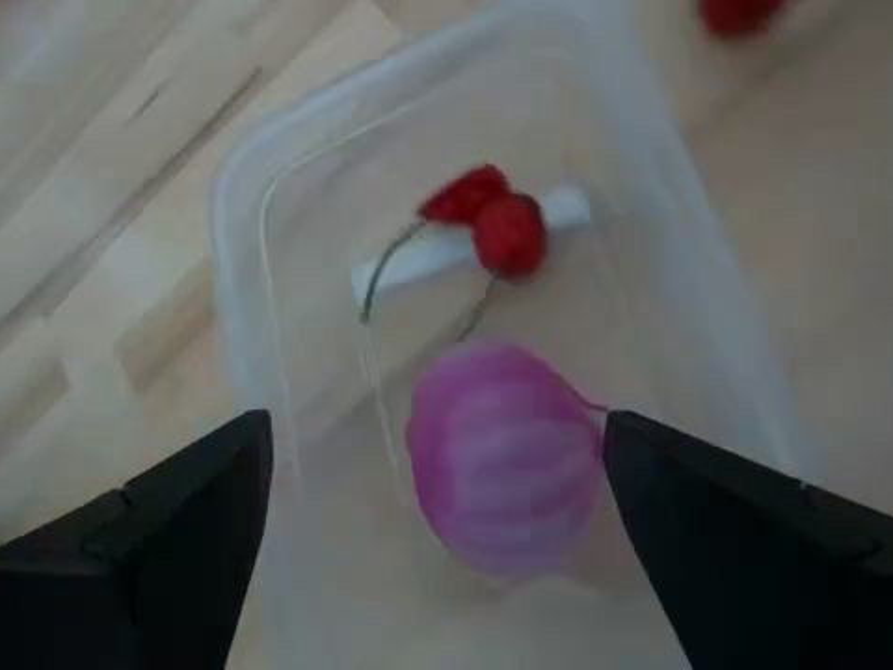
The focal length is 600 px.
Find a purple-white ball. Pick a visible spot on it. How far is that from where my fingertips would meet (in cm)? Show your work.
Where the fingertips would meet: pixel (441, 445), depth: about 11.0 cm
Purple-white ball: pixel (505, 458), depth: about 13.5 cm
Ahead = object depth - fingertip depth = 13.5 - 11.0 = 2.5 cm
Right of the fingertips: about 1.7 cm
Down from the fingertips: about 0.7 cm
Straight-line distance = sqrt(ahead^2 + right^2 + down^2) = sqrt(2.5^2 + 1.7^2 + 0.7^2) = 3.1 cm
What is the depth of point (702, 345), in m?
0.166
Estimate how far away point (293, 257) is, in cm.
22.8
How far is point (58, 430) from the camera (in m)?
0.262
